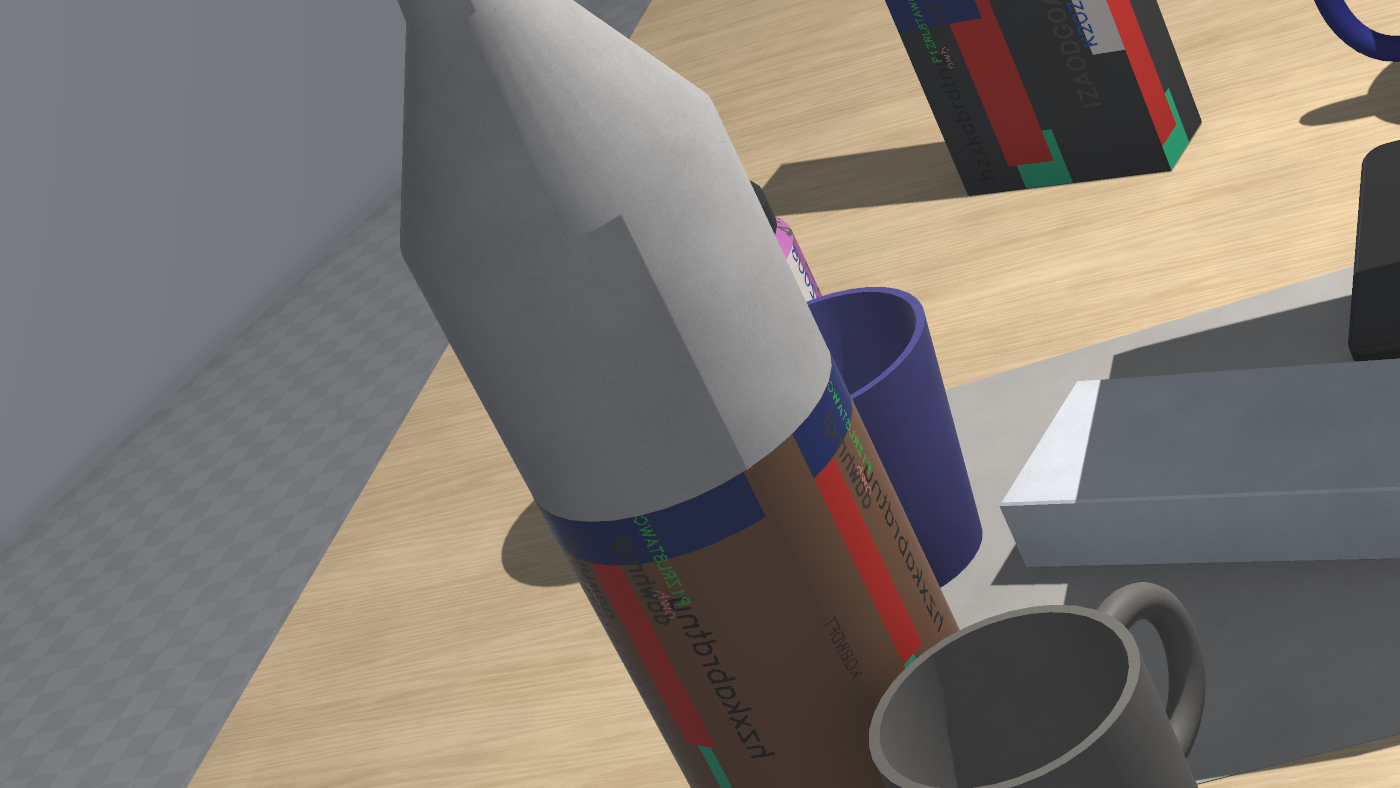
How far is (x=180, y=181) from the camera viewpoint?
346.7cm

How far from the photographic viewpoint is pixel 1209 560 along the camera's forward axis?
83.7 centimetres

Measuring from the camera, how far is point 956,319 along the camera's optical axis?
1041mm

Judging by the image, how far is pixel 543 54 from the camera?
25.61 inches

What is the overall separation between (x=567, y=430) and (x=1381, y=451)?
0.268m

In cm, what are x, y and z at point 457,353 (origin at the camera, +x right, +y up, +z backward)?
(-6.2, 1.0, -68.9)

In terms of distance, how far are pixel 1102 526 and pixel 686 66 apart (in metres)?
0.593

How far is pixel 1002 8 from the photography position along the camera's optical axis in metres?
1.059

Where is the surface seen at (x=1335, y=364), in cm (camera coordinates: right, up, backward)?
(20.1, 0.9, -85.3)

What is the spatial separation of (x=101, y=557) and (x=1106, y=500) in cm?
244.1

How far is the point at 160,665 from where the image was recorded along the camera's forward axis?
9.346 feet

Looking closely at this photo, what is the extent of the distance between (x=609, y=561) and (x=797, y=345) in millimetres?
74

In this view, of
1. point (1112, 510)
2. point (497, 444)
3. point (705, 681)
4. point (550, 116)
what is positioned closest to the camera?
point (550, 116)

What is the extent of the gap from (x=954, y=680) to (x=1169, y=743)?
65mm

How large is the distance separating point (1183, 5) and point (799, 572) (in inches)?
22.69

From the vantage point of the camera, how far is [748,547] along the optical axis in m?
0.690

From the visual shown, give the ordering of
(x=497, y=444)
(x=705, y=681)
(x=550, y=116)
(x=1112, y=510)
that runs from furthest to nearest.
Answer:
(x=497, y=444) > (x=1112, y=510) > (x=705, y=681) > (x=550, y=116)

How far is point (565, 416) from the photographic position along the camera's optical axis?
2.210 feet

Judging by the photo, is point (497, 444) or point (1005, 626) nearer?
point (1005, 626)

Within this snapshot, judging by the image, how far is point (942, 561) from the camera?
886 millimetres

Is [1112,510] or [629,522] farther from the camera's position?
[1112,510]

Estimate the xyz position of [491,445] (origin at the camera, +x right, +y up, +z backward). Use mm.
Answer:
(-86, -21, -1117)
